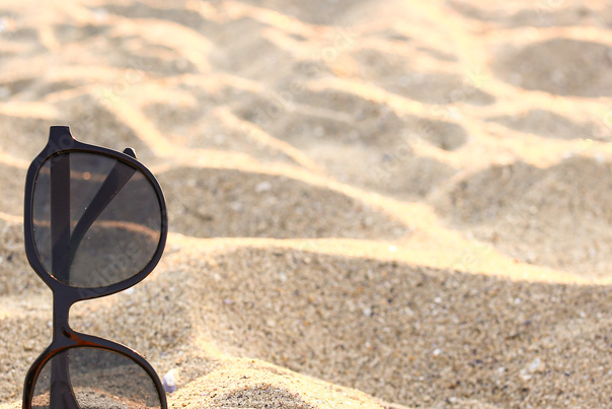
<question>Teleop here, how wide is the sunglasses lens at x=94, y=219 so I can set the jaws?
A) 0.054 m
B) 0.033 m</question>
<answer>A</answer>
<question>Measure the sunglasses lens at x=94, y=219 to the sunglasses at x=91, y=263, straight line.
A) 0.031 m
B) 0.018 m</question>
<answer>B</answer>
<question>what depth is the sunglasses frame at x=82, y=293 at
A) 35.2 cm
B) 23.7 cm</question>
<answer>A</answer>
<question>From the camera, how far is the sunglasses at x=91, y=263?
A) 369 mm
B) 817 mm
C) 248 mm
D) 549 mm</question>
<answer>A</answer>
